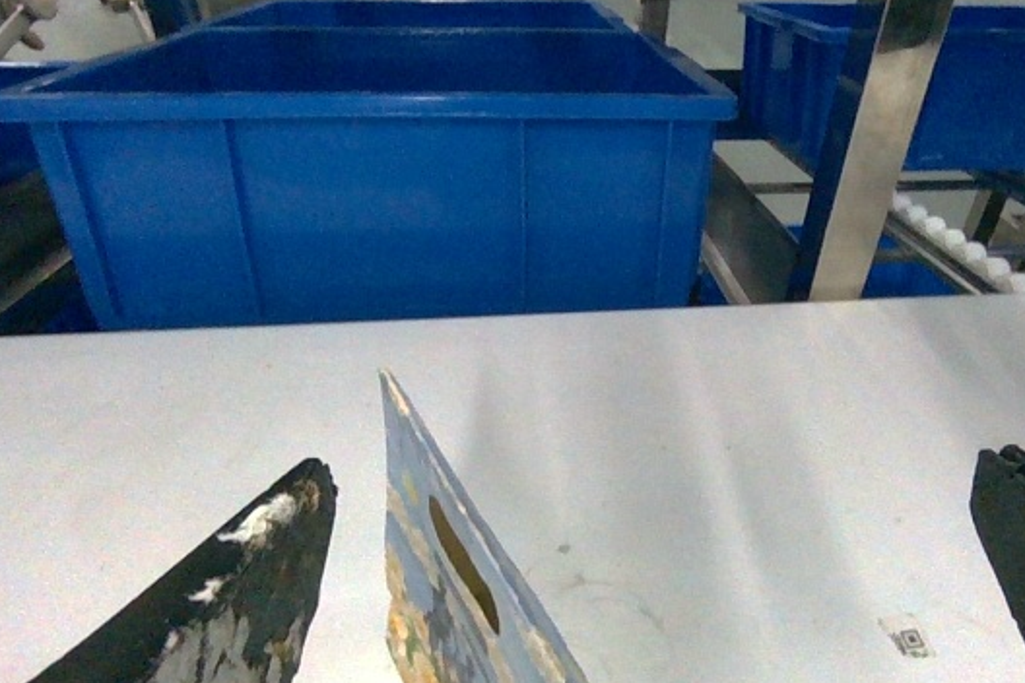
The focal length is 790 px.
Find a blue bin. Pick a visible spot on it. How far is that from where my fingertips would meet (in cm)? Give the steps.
Where the fingertips would meet: at (663, 484), depth ≈ 10.0 cm
Blue bin: at (247, 177), depth ≈ 50.6 cm
Ahead = object depth − fingertip depth = 50.6 − 10.0 = 40.6 cm
Right of the fingertips ≈ -23.4 cm
Down from the fingertips ≈ -10.7 cm
Straight-line distance = √(ahead² + right² + down²) = √(40.6² + (-23.4)² + (-10.7)²) = 48.1 cm
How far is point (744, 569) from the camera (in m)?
0.37
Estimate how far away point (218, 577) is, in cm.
7.5
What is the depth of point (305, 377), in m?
0.46
